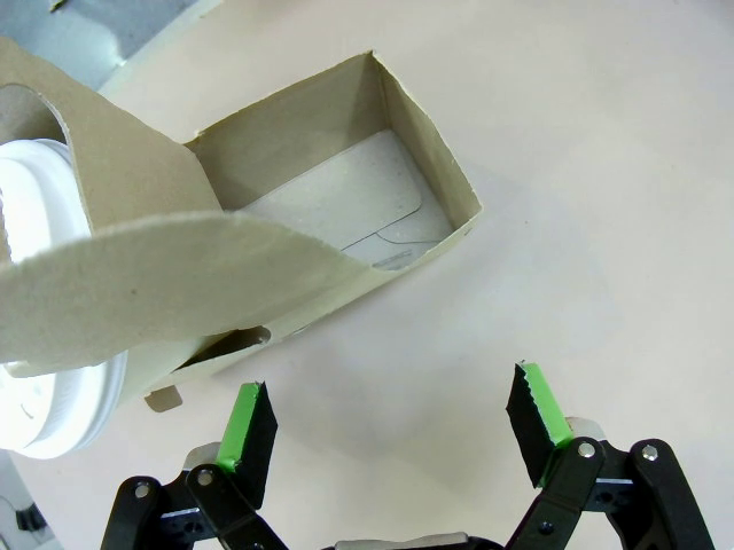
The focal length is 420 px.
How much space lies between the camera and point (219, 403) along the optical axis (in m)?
0.252

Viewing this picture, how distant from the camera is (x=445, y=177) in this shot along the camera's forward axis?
7.87 inches

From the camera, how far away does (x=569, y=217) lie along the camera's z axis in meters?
0.226

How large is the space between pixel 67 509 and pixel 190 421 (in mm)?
198

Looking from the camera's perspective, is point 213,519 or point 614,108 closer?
point 213,519

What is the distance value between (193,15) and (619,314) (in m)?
0.386

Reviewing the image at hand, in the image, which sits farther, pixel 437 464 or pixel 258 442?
pixel 437 464

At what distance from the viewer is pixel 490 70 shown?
0.781 ft

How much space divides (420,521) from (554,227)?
0.198 metres

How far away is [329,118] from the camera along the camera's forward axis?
0.204m

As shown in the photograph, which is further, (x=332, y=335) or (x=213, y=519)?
(x=332, y=335)

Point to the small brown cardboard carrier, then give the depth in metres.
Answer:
(379, 150), 0.245 metres

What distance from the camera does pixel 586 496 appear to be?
0.071 m

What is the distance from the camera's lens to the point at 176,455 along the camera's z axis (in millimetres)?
255

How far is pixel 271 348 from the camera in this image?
0.249 metres

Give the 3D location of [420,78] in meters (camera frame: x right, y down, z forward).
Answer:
(0.034, -0.130, 0.245)

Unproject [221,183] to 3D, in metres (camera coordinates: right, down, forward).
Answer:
(-0.079, -0.053, 0.215)

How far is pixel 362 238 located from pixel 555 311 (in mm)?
121
